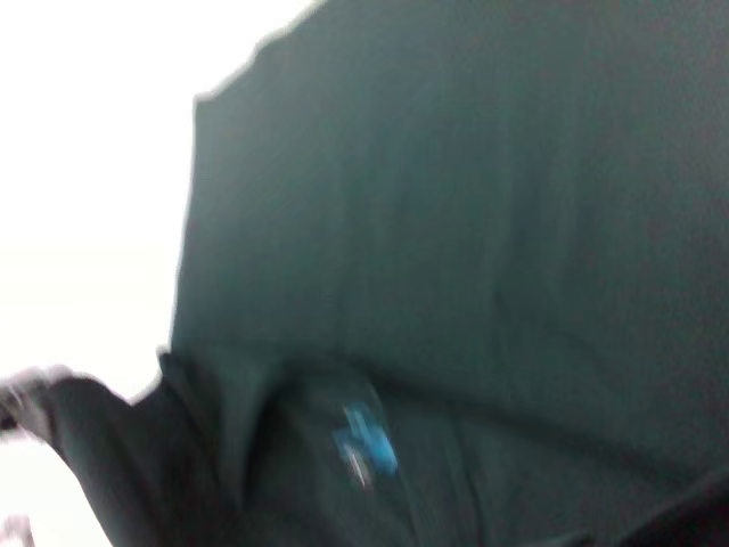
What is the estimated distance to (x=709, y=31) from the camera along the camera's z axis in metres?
0.260
